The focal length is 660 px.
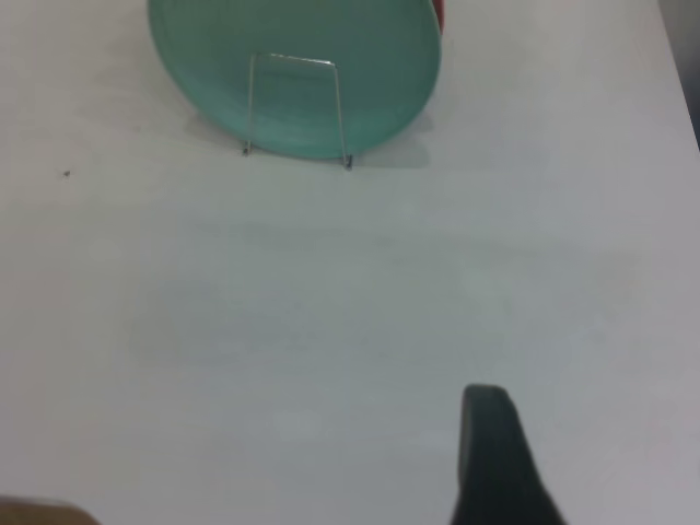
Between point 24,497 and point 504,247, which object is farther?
point 504,247

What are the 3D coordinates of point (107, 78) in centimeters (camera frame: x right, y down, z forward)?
(-20.6, -16.6, 58.6)

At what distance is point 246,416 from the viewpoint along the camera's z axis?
0.44 meters

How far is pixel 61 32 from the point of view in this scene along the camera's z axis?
2.009ft

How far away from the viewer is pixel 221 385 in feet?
1.46

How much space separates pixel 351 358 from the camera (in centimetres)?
46.1

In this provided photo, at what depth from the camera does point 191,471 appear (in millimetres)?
416

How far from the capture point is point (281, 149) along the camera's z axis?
55.0cm

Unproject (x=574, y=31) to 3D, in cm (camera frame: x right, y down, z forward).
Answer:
(22.3, -23.0, 65.0)

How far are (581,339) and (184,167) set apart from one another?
0.33m

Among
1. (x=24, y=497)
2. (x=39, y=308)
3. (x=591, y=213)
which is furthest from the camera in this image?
(x=591, y=213)

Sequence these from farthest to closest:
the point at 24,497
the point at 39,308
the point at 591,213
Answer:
the point at 591,213, the point at 39,308, the point at 24,497

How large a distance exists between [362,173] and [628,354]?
0.797ft

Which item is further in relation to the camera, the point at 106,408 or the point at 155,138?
the point at 155,138

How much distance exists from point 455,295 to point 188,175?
23.2 centimetres

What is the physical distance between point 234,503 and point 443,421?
143 millimetres

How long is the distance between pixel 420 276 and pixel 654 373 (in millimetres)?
175

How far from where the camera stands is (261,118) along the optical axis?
0.55 metres

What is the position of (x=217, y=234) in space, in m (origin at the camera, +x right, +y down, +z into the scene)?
(-0.097, -0.026, 0.508)

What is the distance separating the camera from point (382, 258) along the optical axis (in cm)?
50.4

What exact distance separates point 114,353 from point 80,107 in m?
0.23

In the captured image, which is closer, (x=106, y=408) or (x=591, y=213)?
(x=106, y=408)

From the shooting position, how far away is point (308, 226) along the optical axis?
516 mm
